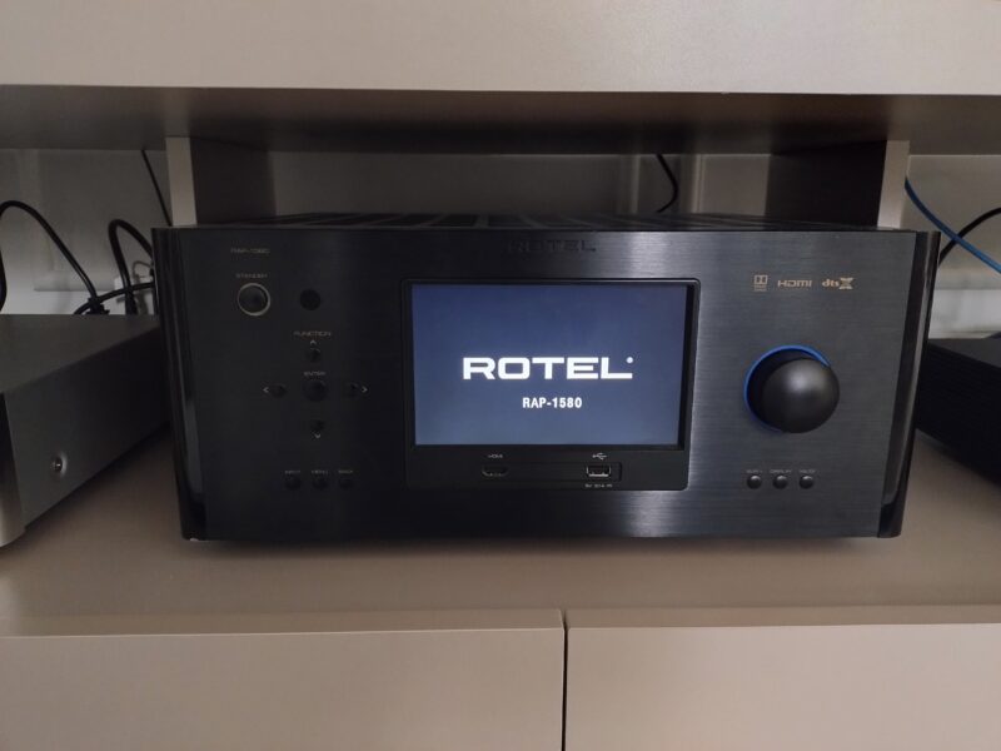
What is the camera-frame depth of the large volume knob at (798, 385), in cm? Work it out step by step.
Opposite edges: (745, 391), (840, 391)
Physical size across the line of sight ≈ 5.3 cm
Size in the image = 840 - 745 = 95 px
Focal length ≈ 720 px
Distance from the camera = focal length × physical size / size in the image = 720 × 5.3 / 95 = 40.2 cm
